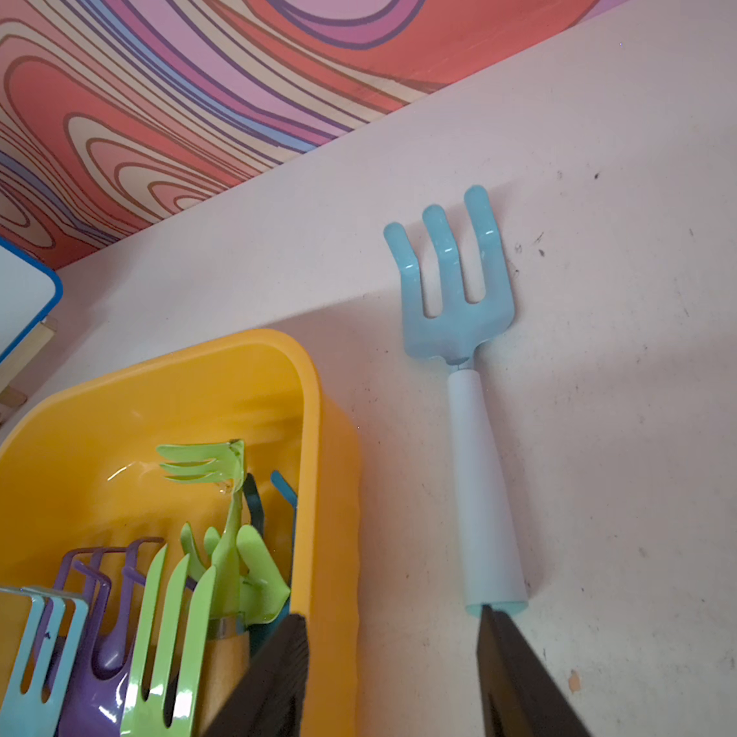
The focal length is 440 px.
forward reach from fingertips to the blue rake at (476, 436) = 4.3 in
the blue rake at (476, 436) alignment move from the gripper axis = 1.3 in to the right, 0.8 in down
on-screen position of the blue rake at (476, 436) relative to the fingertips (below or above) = above
